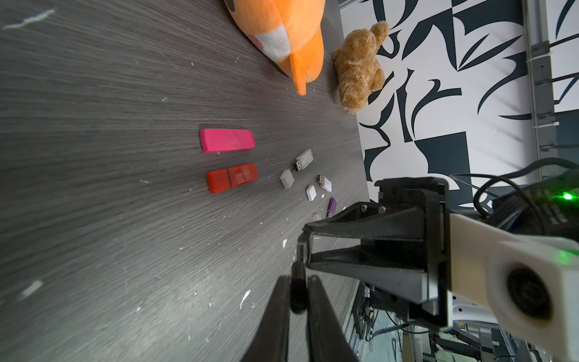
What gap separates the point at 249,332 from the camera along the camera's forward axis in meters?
0.186

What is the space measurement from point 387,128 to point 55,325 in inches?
30.22

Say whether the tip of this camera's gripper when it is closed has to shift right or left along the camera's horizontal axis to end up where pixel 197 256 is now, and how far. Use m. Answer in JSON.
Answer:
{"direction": "left", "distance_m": 0.074}

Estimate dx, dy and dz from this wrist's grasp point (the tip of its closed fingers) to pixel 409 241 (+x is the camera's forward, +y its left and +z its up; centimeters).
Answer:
(4.1, -7.7, 0.8)

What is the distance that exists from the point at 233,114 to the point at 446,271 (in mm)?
213

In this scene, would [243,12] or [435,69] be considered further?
[435,69]

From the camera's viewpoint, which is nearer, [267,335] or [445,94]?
[267,335]

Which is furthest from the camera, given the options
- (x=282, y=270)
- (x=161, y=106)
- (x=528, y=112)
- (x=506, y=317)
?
(x=528, y=112)

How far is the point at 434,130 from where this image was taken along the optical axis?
633mm

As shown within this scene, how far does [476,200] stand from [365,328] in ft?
1.306

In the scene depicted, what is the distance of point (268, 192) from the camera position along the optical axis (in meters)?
0.235

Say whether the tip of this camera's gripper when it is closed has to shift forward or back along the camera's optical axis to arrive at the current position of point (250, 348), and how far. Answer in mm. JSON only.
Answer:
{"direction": "back", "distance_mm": 37}

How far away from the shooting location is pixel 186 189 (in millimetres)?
151

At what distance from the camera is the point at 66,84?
0.338 ft

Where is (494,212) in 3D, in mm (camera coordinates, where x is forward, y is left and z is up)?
(164, -162, -29)

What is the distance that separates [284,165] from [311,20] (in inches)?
5.99

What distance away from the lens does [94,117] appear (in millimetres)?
111

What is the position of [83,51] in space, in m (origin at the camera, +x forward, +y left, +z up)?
(0.110, 0.116, 0.062)

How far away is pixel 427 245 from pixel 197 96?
0.663 feet

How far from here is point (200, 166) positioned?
0.163 meters

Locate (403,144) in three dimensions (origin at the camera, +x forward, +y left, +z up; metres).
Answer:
(0.679, -0.364, 0.094)

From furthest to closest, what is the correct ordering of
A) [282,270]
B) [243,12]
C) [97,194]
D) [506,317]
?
[282,270] → [243,12] → [97,194] → [506,317]

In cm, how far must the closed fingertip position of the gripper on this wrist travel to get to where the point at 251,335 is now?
13.6

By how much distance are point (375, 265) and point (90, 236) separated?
16.3cm

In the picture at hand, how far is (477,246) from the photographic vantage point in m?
0.120

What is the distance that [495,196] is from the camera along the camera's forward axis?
0.572 ft

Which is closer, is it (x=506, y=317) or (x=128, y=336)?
(x=506, y=317)
